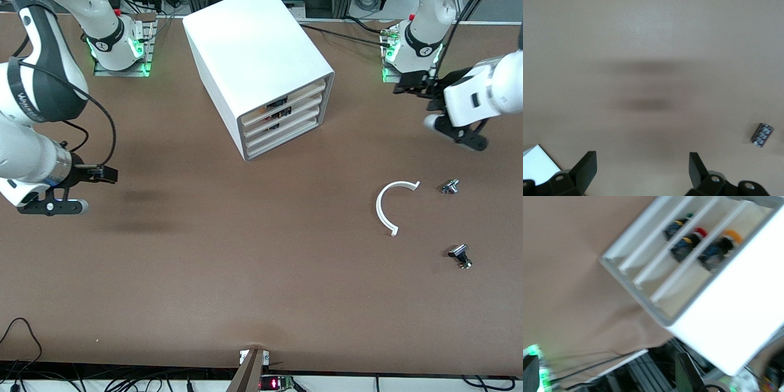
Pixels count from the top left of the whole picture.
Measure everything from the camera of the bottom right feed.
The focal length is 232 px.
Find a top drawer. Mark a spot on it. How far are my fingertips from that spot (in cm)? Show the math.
Where the fingertips would meet: at (608, 359), depth: about 16.4 cm
Top drawer: at (741, 214), depth: about 41.9 cm
Forward = object depth - fingertip depth = 41.9 - 16.4 = 25.5 cm
Right of the fingertips: about 22.6 cm
Down from the fingertips: about -16.6 cm
Straight-line distance = sqrt(forward^2 + right^2 + down^2) = sqrt(25.5^2 + 22.6^2 + (-16.6)^2) = 37.9 cm
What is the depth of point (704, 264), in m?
0.42
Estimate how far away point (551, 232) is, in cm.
50.3
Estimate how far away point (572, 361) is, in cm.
71.6
